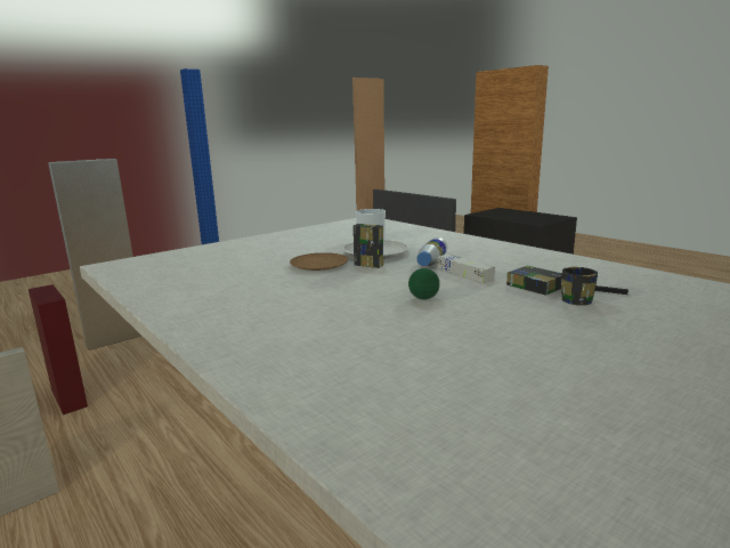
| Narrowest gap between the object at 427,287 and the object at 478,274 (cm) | 12.0 |
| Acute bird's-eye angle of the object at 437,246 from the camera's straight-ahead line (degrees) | 24 |
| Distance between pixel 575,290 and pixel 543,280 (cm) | 7.0 |
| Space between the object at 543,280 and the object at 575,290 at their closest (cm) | 2.3 |
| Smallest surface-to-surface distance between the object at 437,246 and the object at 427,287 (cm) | 15.2 |
